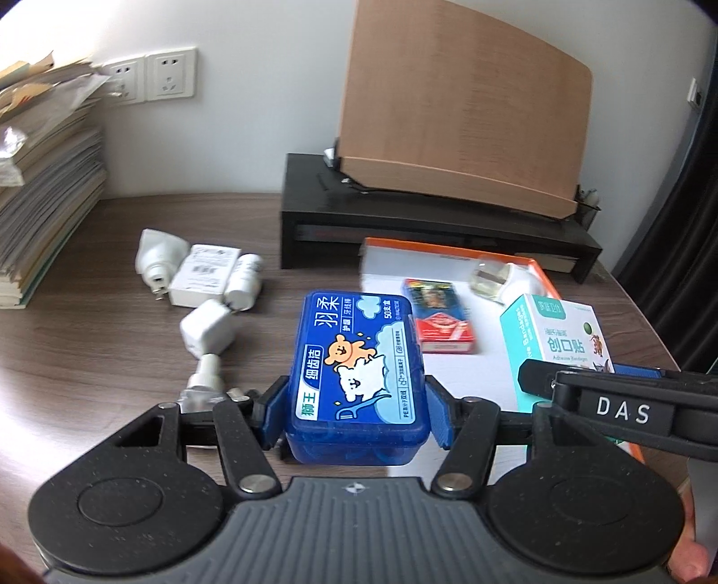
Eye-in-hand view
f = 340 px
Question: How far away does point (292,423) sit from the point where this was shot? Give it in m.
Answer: Approximately 0.118 metres.

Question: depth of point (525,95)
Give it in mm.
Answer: It's roughly 354 millimetres from the lens.

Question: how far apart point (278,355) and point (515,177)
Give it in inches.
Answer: Looks like 15.5 inches.

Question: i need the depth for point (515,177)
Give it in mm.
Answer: Roughly 414 millimetres from the viewpoint.

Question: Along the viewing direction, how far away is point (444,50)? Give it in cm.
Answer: The depth is 31.5 centimetres.

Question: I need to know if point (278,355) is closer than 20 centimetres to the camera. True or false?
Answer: False

